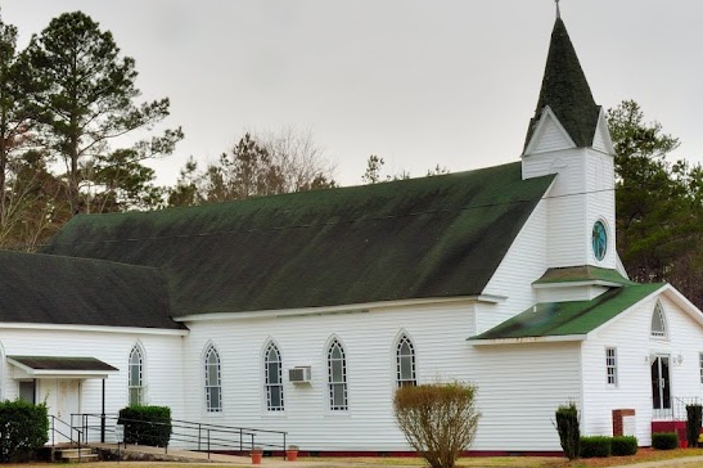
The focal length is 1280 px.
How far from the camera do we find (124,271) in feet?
142

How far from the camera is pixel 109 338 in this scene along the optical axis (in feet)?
130

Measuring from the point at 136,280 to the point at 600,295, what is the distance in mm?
15433

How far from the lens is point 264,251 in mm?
44105

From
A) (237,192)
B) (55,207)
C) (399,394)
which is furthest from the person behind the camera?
(237,192)

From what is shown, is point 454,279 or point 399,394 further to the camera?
point 454,279

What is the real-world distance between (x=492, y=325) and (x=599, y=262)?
5709 millimetres

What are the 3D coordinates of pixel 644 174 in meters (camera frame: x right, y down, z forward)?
(14.54, -2.98, 64.03)

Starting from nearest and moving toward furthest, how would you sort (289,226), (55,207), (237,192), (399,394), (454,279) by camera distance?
(399,394), (454,279), (289,226), (55,207), (237,192)

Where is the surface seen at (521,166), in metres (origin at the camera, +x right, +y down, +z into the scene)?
(5.49, -2.19, 41.69)

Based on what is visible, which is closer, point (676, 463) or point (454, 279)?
point (676, 463)

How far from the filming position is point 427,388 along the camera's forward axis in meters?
28.7

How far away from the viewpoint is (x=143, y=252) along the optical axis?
157 ft

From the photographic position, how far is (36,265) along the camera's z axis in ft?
132

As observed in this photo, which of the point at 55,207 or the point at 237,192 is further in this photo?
the point at 237,192

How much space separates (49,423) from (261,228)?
12.6 metres

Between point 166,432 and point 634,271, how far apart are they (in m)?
34.1

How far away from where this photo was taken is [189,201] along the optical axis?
7743 centimetres

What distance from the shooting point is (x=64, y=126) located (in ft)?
213

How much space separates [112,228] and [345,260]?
13.2m

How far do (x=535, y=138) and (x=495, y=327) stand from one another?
7.42 meters

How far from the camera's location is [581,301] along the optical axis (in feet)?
126

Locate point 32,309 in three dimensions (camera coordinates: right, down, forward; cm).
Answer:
(-922, 217, 3710)
